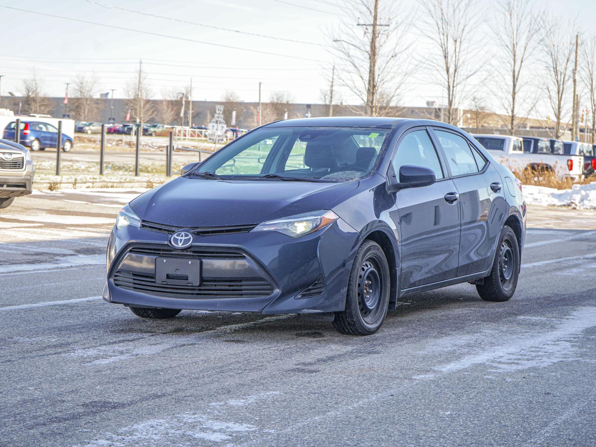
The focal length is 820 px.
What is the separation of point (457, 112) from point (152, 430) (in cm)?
3495

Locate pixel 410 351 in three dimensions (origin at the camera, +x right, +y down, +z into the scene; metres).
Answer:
(0.73, 0.84, 5.34)

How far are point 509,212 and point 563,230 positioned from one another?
374 inches

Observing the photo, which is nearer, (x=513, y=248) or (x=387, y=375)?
(x=387, y=375)

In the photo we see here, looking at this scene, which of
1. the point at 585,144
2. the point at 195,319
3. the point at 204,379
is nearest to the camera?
the point at 204,379

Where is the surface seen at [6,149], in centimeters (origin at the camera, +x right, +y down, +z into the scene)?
(-477, -122, 1338)

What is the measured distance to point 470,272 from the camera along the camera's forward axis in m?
7.03

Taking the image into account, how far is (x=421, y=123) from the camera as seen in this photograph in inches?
270

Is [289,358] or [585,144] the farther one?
[585,144]

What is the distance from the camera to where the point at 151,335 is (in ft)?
18.3

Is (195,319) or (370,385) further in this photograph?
(195,319)

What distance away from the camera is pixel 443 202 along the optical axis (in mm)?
6522

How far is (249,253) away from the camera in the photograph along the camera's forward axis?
515 cm

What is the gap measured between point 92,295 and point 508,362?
3780 millimetres

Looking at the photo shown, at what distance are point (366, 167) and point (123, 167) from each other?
82.5ft

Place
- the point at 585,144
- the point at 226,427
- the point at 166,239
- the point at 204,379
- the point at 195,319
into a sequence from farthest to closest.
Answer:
the point at 585,144 > the point at 195,319 > the point at 166,239 > the point at 204,379 > the point at 226,427

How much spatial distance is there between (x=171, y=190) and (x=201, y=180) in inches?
14.9

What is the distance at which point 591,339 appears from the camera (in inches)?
234

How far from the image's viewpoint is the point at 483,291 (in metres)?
7.57

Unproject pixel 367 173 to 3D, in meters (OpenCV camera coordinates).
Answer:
(0.51, -0.37, 5.95)

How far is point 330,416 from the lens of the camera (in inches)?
152

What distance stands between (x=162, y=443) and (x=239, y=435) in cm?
34

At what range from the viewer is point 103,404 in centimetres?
393
